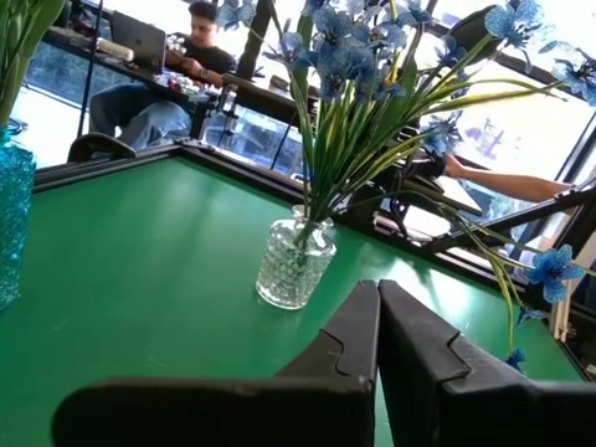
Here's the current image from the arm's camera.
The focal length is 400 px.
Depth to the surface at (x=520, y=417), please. approx. 1.4 inches
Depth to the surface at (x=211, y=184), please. approx. 27.7 inches
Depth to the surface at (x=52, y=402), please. approx. 10.1 inches
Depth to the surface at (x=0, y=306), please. approx. 11.9 inches
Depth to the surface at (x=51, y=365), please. approx. 11.0 inches
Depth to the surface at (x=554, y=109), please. approx. 119.7 inches
